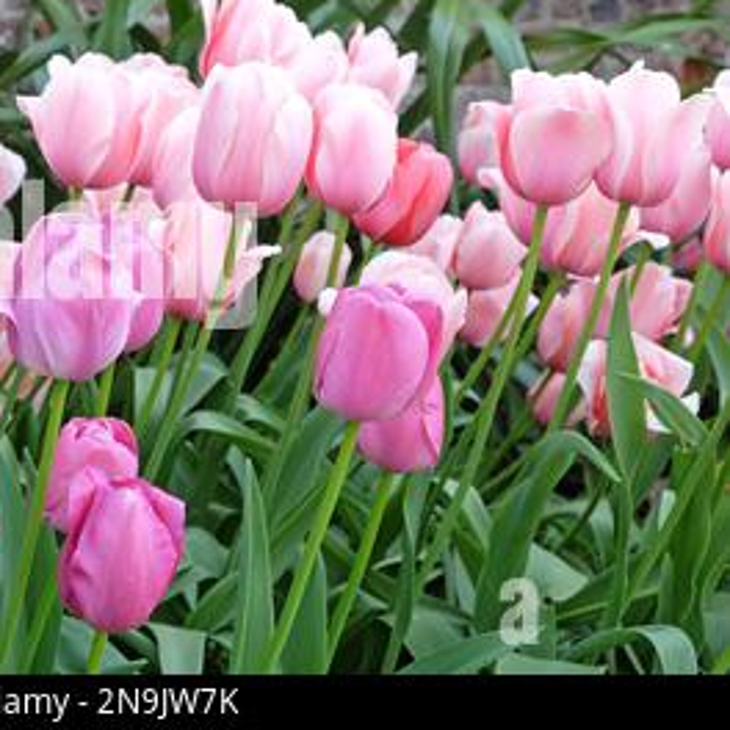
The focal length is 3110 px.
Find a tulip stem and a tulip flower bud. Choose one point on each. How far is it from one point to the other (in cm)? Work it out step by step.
Tulip stem: pixel (34, 518), depth ≈ 135.2 cm
Tulip flower bud: pixel (120, 551), depth ≈ 129.9 cm
Gap across the image ≈ 3.8 cm
Depth gap = 135.2 - 129.9 = 5.3 cm
Total distance = √(gap across the image² + depth gap²) = √(3.8² + 5.3²) = 6.5 cm
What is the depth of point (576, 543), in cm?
193.0
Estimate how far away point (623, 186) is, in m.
1.648
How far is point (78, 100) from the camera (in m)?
1.585
